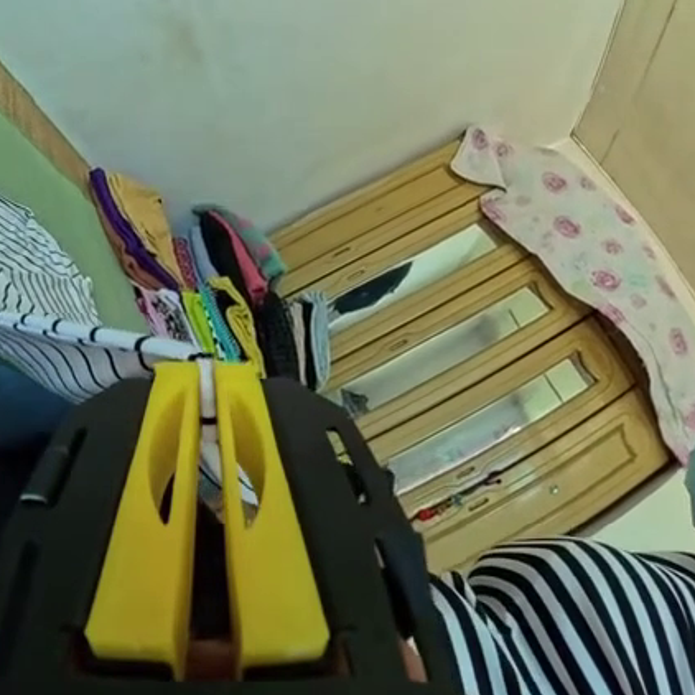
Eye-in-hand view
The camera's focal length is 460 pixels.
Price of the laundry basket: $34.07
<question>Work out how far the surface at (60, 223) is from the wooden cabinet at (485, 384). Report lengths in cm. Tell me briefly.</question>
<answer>Around 241 cm, point to point.</answer>
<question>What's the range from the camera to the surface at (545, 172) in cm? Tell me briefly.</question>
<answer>Somewhere near 308 cm.</answer>
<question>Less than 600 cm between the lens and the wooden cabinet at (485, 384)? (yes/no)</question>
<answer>yes</answer>
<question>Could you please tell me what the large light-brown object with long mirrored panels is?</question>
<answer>A wooden wardrobe</answer>
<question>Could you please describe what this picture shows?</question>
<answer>A gripper with yellow fingers holds a striped piece of fabric in a bedroom, with piles of colorful clothes, a wooden wardrobe with mirrors and someone in black-and-white stripes nearby.</answer>
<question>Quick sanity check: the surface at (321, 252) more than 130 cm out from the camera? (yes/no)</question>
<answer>yes</answer>
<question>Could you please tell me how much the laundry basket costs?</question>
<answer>The laundry basket costs $34.07.</answer>
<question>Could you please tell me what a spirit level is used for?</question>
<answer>A spirit level is used to check whether a surface is perfectly horizontal or vertical.</answer>
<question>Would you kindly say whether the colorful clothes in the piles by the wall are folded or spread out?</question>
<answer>The clothes in the piles are folded.</answer>
